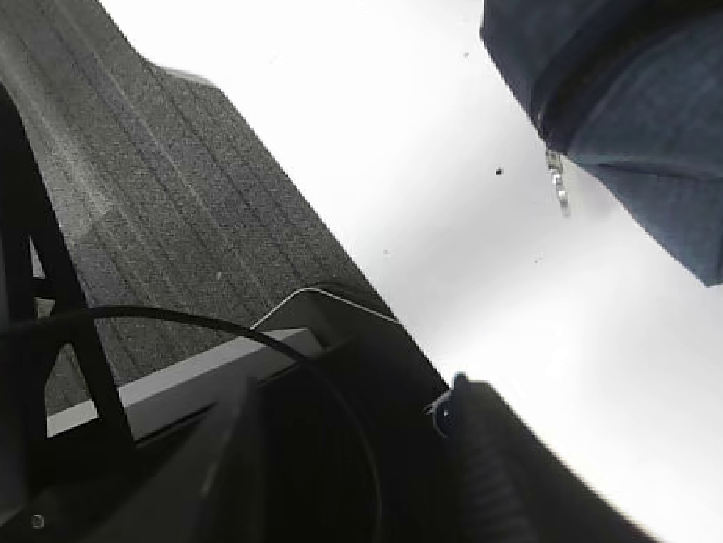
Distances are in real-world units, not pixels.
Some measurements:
What's the straight distance from the spot at (559, 201) over to the spot at (556, 492)?
Answer: ~274 mm
Which object lies further away from the lens, the spot at (686, 252) or the spot at (38, 89)?
Answer: The spot at (38, 89)
I need to know which is nearer the camera, the spot at (327, 66) or the spot at (559, 201).
Answer: The spot at (559, 201)
Let me know the depth of the spot at (471, 285).
Answer: ~354 mm
Kindly provide the distance between the spot at (471, 285) and the spot at (686, 252).
Answer: ~102 mm
Tell me how far it is between the spot at (327, 66) and the spot at (509, 287).
Answer: ~151 mm
